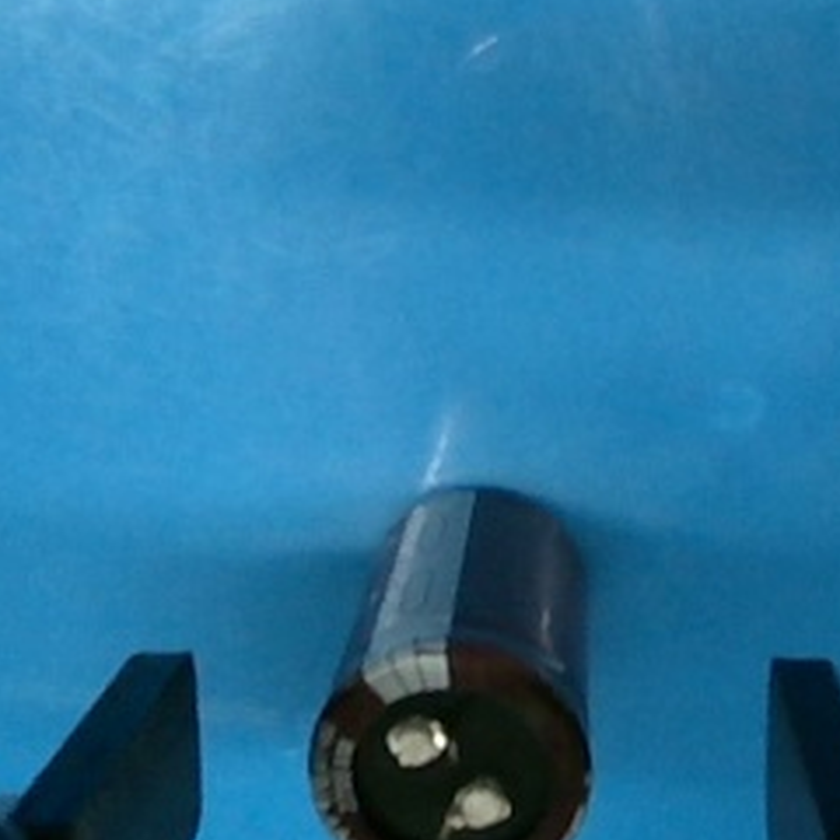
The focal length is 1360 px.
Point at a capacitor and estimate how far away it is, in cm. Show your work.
Position in the image: (460, 687)
Opposite edges: (330, 693), (582, 693)
Span in pixels = 582 - 330 = 252 px
Physical span ≈ 2.7 cm
Distance = focal length × physical span / span in pixels = 1360 × 2.7 / 252 = 14.6 cm
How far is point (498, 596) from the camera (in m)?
0.154
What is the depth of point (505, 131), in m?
0.176
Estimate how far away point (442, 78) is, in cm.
17.4
